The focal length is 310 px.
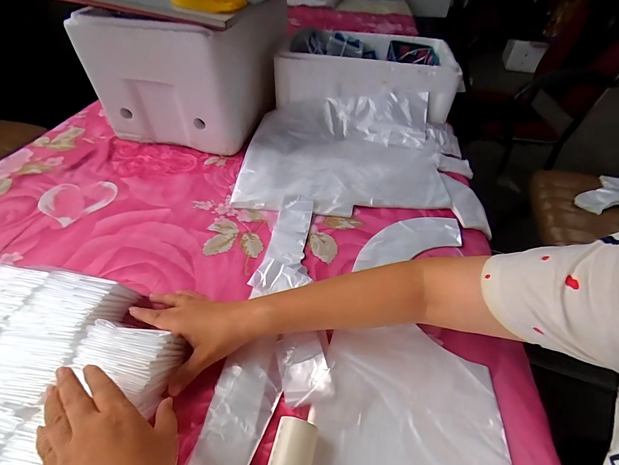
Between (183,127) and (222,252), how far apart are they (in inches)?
11.82

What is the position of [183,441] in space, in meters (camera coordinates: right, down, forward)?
(-0.127, 0.210, 0.312)

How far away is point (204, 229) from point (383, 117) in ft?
1.466

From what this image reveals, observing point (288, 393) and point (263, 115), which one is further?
point (263, 115)

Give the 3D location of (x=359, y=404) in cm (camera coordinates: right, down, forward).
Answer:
(5.5, 18.7, 33.7)

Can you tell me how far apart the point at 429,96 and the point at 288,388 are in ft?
2.098

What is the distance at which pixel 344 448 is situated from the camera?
31.1 centimetres

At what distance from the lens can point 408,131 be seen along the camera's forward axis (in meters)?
0.677

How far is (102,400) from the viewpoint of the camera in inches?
9.89

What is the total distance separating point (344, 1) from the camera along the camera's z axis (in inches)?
88.44

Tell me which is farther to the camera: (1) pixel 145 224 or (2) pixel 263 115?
(2) pixel 263 115

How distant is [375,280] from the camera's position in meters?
0.339

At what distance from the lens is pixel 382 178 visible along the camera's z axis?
59.8 cm

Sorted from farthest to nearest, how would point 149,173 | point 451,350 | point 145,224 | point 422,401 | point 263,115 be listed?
point 263,115, point 149,173, point 145,224, point 451,350, point 422,401

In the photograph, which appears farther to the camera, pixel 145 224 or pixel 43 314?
pixel 145 224

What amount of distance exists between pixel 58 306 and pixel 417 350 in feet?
1.380

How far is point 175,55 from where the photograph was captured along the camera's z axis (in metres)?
0.521

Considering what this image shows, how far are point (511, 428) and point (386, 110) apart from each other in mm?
586

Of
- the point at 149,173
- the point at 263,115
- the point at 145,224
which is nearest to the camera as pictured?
the point at 145,224

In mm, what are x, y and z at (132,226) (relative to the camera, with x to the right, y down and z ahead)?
(-291, -10, 508)

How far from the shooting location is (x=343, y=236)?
51.5 centimetres

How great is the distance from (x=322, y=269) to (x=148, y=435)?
28.6 centimetres

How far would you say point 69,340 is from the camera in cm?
32.4
